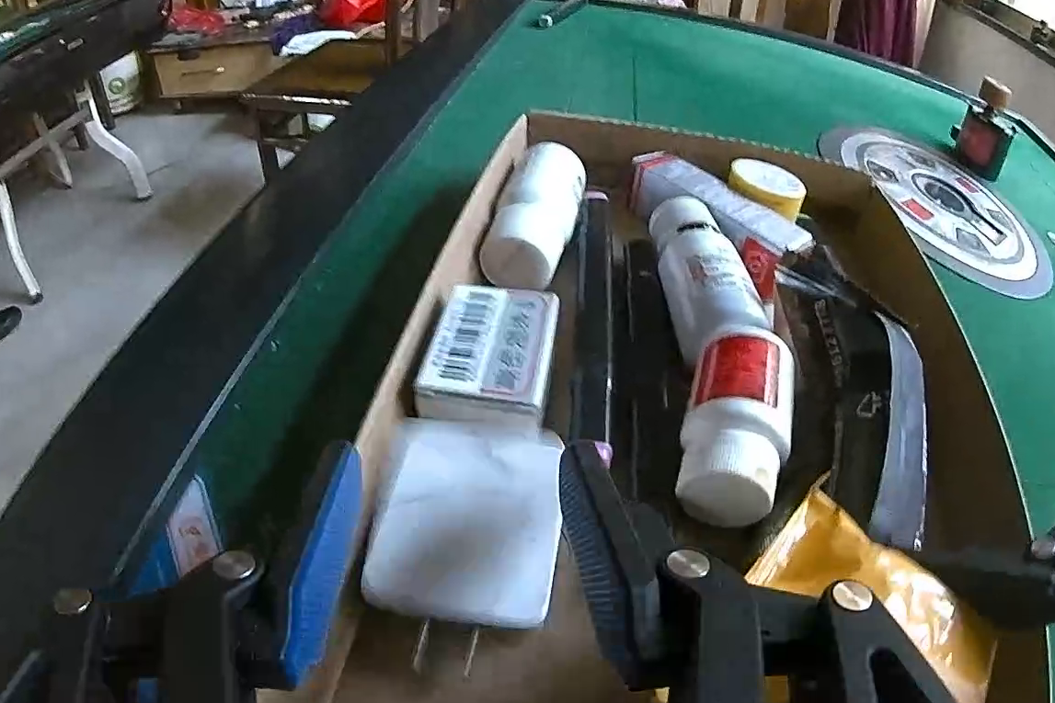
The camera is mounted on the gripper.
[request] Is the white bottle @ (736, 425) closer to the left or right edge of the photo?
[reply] Right
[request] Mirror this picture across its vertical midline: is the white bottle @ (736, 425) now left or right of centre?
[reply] Left
